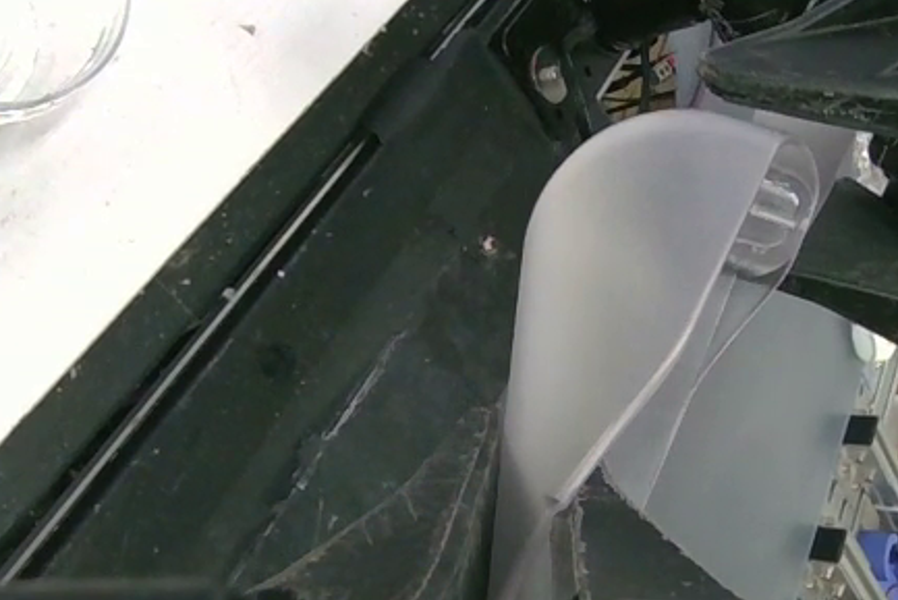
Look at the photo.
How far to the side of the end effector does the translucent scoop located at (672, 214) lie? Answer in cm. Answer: Right: 2.1 centimetres
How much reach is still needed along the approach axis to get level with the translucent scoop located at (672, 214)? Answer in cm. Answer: Around 1.3 centimetres
